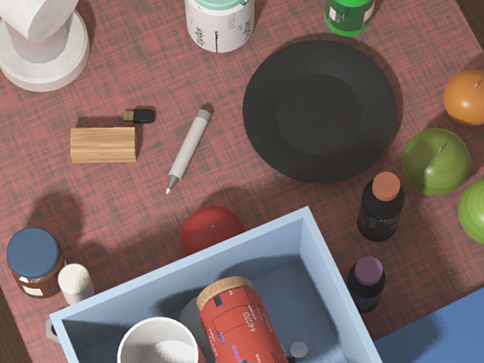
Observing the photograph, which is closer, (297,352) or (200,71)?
(297,352)

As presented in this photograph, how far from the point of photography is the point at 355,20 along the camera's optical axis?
193.1cm

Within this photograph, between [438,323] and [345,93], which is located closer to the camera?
[438,323]

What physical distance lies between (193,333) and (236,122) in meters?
0.29

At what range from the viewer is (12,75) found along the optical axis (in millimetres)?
1928

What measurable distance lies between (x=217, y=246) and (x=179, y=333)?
0.372ft

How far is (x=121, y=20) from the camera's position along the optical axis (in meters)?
1.99

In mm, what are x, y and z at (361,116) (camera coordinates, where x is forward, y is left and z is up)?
(1939, -145, 79)

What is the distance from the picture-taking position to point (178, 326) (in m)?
1.71

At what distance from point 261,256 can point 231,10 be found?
0.960ft

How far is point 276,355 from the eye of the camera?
1682 mm

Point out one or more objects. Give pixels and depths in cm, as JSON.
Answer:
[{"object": "bottle", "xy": [366, 283], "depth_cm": 176.6}, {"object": "plug", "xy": [140, 116], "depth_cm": 193.5}]

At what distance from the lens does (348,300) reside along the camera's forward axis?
169.3 cm

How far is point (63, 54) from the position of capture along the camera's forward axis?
6.342 ft

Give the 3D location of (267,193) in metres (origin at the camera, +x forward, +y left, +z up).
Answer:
(1.911, -0.030, -0.014)

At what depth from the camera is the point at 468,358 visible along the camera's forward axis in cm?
177.6

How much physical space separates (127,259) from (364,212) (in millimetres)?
287
